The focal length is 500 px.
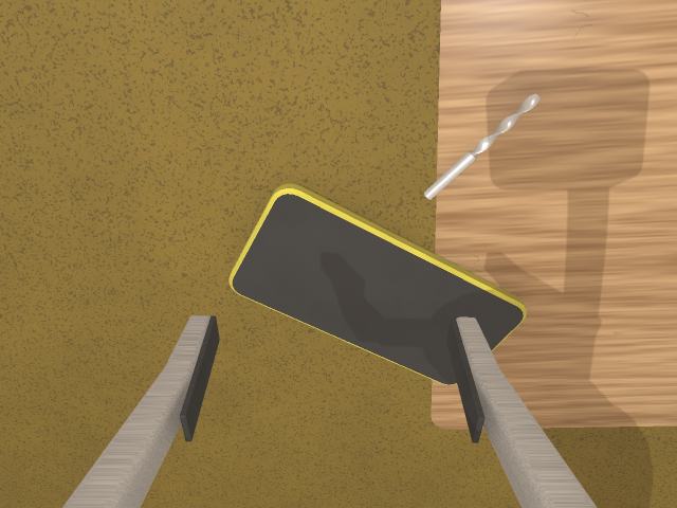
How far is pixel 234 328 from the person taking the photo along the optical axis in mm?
288

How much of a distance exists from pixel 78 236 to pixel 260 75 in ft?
0.42

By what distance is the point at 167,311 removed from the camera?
283mm

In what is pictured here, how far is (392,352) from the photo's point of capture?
0.28m

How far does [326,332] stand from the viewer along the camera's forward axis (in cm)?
27.5

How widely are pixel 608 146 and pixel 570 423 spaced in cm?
18.6

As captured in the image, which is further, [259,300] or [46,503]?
[46,503]

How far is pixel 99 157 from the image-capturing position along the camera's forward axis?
23.3 centimetres

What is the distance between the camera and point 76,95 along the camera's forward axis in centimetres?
21.7

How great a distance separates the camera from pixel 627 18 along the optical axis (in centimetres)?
19.0

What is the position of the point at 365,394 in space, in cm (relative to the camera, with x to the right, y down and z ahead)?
(1.7, 8.7, 31.3)

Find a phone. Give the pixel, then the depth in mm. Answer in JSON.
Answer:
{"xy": [365, 284], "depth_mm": 255}

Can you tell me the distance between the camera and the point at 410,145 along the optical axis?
22.3 cm

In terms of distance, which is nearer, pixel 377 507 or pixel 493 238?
pixel 493 238

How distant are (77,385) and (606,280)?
1.041 ft

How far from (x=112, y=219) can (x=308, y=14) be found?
0.14m

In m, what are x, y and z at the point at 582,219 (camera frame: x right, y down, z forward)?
(0.115, -0.016, 0.238)

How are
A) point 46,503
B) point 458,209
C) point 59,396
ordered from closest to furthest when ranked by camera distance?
1. point 458,209
2. point 59,396
3. point 46,503
